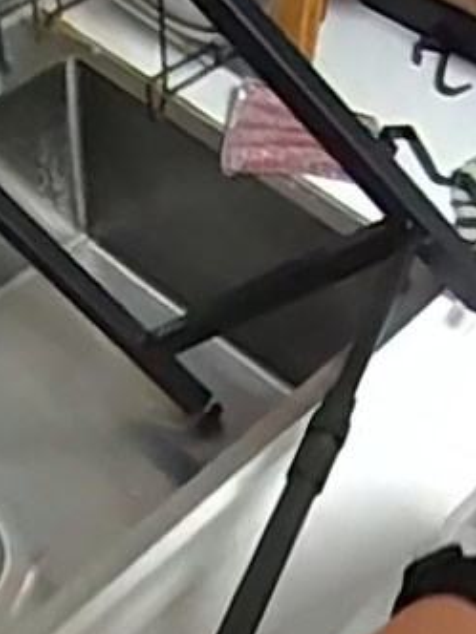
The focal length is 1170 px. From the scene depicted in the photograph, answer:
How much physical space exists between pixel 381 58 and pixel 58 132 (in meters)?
0.273

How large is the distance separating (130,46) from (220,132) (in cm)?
12.3

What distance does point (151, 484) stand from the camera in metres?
1.121

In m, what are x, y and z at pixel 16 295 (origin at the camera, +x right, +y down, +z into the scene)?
(-0.197, -0.020, 1.048)

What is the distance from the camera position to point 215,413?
37.15 inches

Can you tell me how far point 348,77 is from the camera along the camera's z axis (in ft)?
2.979

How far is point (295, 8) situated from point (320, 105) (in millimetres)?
212

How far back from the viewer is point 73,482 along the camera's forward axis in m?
1.119

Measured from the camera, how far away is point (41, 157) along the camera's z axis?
3.242ft

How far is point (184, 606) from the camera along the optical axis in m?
0.630

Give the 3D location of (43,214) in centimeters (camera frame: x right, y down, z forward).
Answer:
(-17.7, -9.4, 106.8)

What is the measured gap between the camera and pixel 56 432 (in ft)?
3.623

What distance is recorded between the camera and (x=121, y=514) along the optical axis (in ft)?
3.696

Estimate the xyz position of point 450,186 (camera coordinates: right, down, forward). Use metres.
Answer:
(0.155, -0.096, 0.847)

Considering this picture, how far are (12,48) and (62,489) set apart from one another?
0.416m

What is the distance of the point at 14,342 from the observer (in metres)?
1.073
